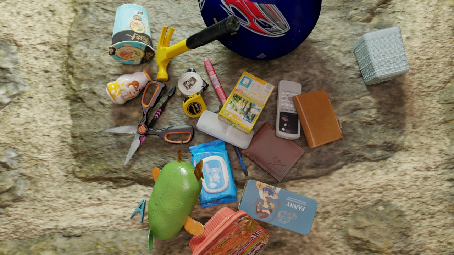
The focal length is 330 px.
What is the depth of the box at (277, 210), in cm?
76.0
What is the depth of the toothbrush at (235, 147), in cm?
81.0
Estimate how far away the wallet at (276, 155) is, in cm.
79.3
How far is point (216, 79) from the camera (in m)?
0.815
